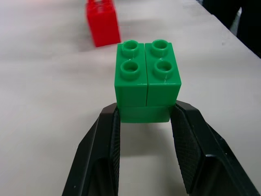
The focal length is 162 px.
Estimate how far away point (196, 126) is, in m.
0.068
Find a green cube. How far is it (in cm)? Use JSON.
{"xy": [145, 81], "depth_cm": 7.8}
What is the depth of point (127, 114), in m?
0.094
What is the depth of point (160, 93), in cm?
8.2
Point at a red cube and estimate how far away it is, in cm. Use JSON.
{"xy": [103, 22], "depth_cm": 16.6}
